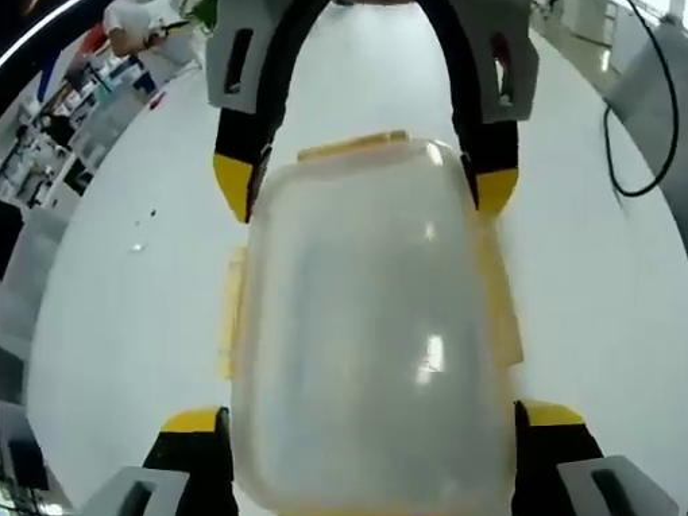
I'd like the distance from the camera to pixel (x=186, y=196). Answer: Roughly 12 in.
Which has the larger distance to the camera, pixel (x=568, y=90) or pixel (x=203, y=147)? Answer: Looks like pixel (x=203, y=147).
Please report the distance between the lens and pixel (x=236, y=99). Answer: Its depth is about 4 in.
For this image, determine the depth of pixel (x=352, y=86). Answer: 12 in, roughly.
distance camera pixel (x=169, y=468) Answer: I'd estimate 2 in.
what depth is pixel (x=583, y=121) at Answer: Somewhere near 8 in.
